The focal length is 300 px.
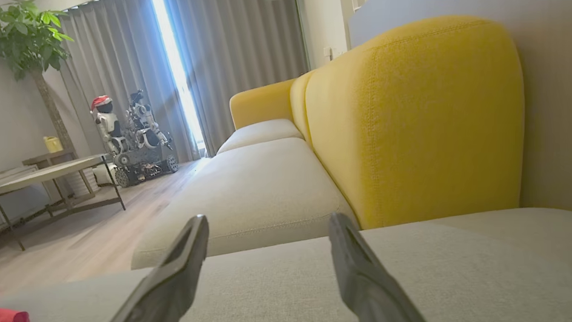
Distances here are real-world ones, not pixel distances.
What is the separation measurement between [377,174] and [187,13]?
3.698 m

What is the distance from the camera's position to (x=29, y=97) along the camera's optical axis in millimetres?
3001

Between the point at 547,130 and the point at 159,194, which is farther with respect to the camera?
the point at 159,194

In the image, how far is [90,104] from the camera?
3660 mm

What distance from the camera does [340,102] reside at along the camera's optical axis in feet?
2.386

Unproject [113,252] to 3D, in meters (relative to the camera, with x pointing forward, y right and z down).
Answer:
(1.504, -0.940, 0.493)

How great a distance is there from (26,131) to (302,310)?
366.2cm

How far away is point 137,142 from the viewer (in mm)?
3382

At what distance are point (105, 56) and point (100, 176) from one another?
1459 millimetres

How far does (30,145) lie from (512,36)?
12.230ft

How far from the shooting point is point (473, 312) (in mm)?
272

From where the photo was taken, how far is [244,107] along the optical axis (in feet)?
9.931

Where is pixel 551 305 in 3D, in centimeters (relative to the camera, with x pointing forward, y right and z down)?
(26.6, 24.5, 13.2)

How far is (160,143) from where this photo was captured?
3398mm

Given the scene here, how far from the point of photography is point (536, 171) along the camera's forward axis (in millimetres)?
588

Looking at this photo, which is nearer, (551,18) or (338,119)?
(551,18)

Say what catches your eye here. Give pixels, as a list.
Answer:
- low table (51, 178)

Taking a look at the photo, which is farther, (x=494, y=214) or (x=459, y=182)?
(x=459, y=182)
